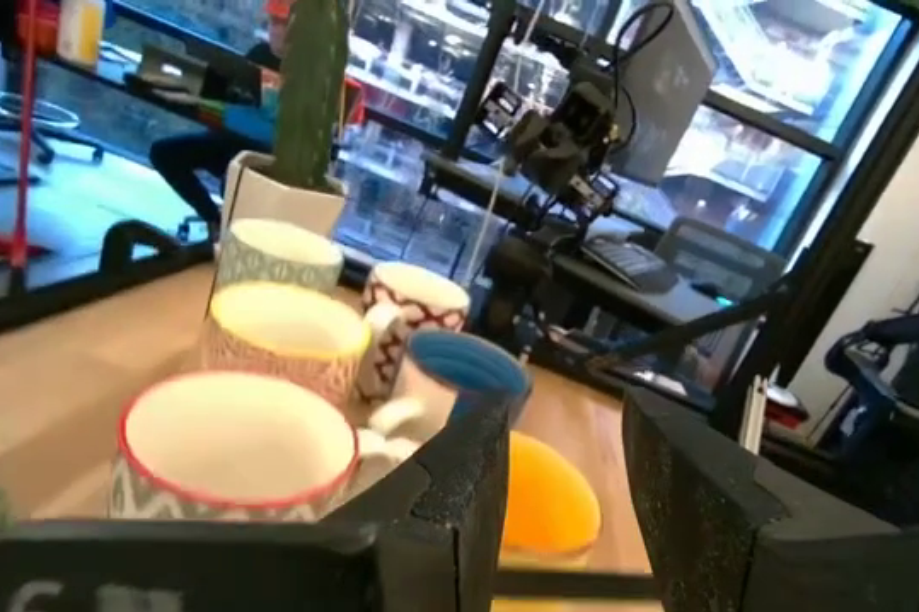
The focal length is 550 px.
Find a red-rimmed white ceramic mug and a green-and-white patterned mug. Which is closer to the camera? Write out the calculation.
Red-rimmed white ceramic mug: at (241, 450), depth ≈ 24.6 cm
Green-and-white patterned mug: at (275, 253), depth ≈ 39.9 cm
Compare the depths: 24.6 < 39.9
Closer: red-rimmed white ceramic mug
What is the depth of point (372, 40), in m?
3.33
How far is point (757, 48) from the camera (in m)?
3.37
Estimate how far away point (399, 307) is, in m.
0.41
